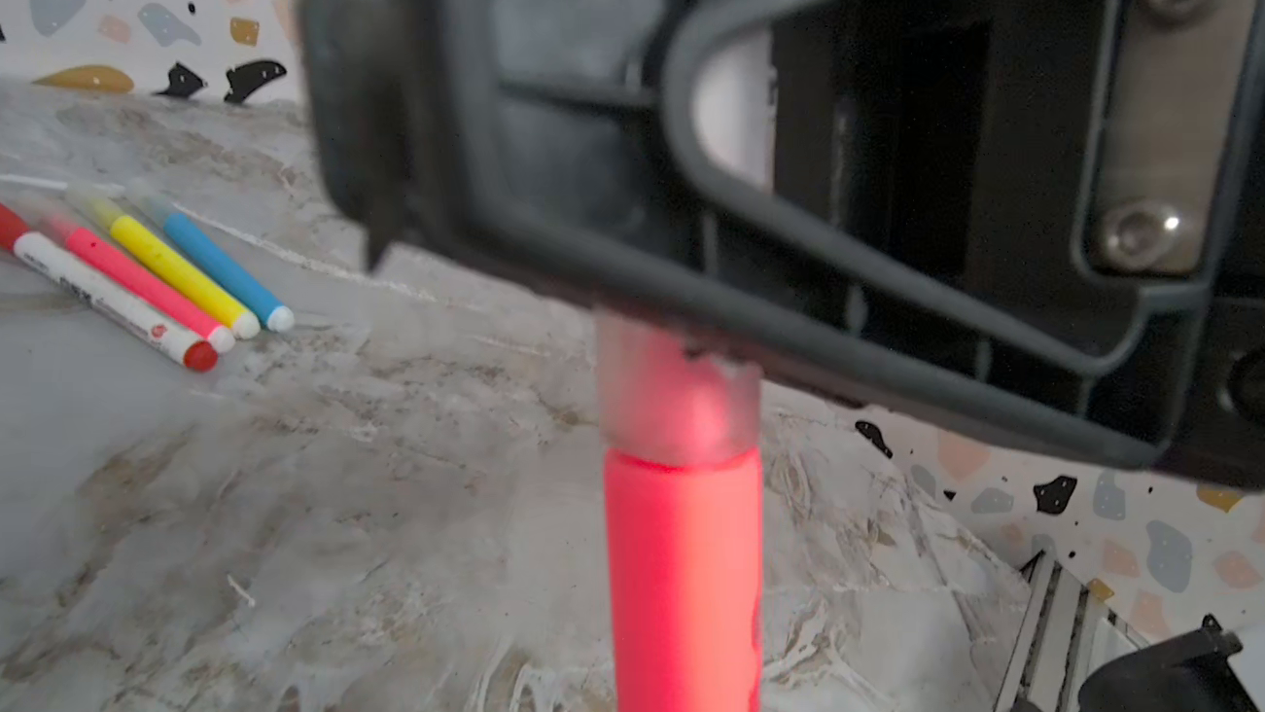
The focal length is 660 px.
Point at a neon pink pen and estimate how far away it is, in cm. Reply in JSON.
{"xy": [684, 680], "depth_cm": 6.6}
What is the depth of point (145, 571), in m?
0.267
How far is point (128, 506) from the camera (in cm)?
28.2
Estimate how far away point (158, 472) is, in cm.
29.7
